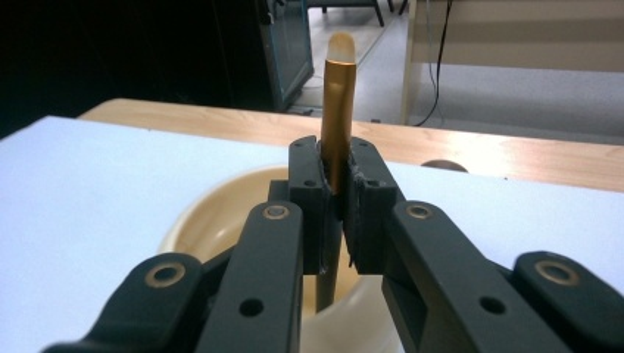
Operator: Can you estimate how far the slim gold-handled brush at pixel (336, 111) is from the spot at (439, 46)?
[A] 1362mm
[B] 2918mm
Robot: [A]
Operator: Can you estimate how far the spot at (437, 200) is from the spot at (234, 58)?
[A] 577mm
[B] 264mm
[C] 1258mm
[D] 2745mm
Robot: [C]
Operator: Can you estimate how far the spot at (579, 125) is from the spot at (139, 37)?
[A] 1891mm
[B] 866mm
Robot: [A]
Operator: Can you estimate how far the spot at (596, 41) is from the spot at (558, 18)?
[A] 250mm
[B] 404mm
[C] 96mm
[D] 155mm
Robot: [D]
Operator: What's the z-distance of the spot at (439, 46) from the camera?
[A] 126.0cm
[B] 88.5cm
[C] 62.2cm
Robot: [A]
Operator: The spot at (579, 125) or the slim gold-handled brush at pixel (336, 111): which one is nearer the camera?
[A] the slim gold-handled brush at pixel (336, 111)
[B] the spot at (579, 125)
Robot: [A]
